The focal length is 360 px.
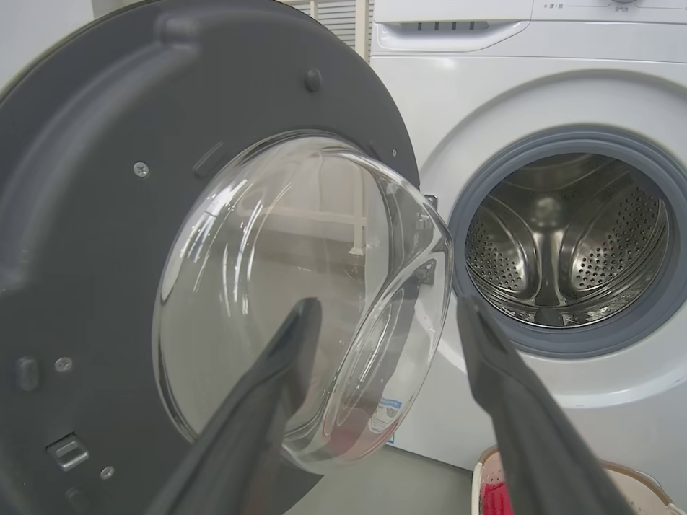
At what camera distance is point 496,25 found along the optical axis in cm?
38.9

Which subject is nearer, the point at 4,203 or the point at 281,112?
the point at 4,203

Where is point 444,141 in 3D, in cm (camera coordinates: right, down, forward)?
(13.5, -15.7, 45.6)

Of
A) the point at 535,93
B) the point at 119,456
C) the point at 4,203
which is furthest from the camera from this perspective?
the point at 535,93

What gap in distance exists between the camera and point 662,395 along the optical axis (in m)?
0.43

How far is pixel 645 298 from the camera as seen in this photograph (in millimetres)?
442

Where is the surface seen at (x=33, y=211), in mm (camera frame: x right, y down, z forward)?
(-127, -19, 155)

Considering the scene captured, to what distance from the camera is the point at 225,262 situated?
21.4 cm

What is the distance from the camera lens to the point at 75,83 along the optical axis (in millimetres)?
163

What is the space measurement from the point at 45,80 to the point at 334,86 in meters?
0.18

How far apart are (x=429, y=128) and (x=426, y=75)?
2.57 inches

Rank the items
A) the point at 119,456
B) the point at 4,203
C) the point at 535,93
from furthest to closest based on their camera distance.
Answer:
the point at 535,93
the point at 119,456
the point at 4,203

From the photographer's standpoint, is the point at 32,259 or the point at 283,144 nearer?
the point at 32,259

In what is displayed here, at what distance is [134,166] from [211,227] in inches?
1.89

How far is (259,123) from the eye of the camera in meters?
0.23

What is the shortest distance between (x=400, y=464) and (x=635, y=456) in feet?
1.31

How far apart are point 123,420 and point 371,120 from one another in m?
0.29

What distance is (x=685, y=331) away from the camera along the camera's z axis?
0.41m

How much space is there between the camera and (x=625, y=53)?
340mm

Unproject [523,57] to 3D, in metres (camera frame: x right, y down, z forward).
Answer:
(0.211, -0.237, 0.381)

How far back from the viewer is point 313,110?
10.38 inches

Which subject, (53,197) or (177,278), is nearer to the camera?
(53,197)

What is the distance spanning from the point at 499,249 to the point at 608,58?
0.50 meters
